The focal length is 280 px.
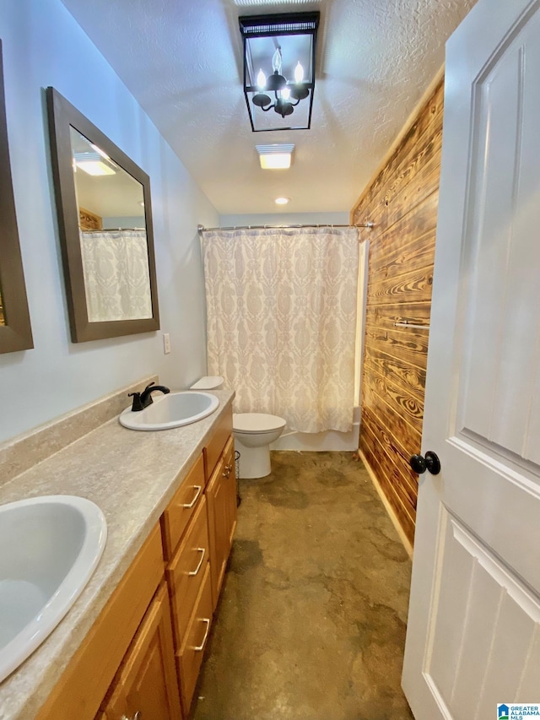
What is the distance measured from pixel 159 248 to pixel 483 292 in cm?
158

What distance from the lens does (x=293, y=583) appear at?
1383mm

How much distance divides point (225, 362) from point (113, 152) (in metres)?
1.58

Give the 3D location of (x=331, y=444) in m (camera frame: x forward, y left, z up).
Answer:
(2.66, -0.58, -0.80)

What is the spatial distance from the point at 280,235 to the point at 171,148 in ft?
3.07

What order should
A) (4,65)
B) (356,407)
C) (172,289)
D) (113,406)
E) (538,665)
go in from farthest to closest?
(356,407) > (172,289) > (113,406) > (4,65) > (538,665)

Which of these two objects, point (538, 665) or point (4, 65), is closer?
point (538, 665)

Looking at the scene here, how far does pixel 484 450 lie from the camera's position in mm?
633

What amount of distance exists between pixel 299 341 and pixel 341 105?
1.51 metres

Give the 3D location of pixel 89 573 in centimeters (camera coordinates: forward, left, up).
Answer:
(46, 30, -35)

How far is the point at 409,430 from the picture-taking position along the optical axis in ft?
5.05

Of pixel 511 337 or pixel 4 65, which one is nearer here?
pixel 511 337

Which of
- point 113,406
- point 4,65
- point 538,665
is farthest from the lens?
point 113,406

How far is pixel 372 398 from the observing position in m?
2.24

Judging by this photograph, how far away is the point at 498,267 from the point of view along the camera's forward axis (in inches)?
22.9

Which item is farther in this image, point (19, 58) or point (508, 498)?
point (19, 58)

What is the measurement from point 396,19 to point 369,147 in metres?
0.76

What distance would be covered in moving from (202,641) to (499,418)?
1193 mm

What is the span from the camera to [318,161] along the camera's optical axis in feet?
6.23

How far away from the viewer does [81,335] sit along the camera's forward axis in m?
1.02

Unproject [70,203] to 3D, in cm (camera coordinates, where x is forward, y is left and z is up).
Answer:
(96, 69, 54)

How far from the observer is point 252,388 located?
2.49m

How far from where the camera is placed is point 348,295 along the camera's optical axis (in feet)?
7.61
